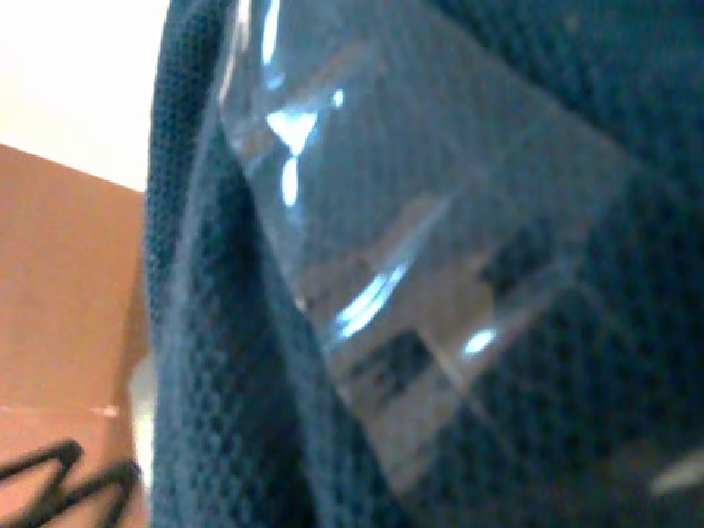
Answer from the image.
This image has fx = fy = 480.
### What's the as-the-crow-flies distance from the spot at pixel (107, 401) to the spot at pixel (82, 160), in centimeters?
43 centimetres

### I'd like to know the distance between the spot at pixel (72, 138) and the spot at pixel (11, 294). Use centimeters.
27 centimetres

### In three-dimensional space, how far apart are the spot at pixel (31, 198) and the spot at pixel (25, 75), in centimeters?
22 centimetres

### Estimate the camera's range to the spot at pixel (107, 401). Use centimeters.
88 centimetres

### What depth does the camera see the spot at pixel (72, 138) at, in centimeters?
82 centimetres

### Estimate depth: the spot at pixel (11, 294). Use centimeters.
80 centimetres

